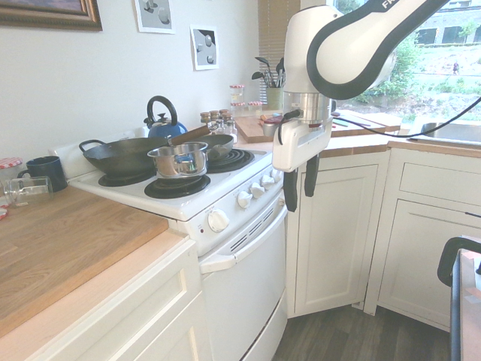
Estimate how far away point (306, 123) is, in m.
0.517
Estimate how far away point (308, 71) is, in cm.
48.6
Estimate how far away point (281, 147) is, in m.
0.491
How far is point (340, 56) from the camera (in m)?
0.371
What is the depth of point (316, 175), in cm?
63.1
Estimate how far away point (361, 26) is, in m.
0.357
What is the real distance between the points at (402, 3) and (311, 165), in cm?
33.4
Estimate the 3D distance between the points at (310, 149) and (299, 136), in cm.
5.9
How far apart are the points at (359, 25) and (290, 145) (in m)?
0.191
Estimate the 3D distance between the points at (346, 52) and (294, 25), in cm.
14.9
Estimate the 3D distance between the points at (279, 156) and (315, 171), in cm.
15.7
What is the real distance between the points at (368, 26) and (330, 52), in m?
0.050
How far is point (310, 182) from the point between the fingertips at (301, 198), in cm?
4.6
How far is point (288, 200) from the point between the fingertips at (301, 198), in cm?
5.2
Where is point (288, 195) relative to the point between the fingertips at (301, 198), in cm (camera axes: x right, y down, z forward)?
-3.4, -0.9, -4.6
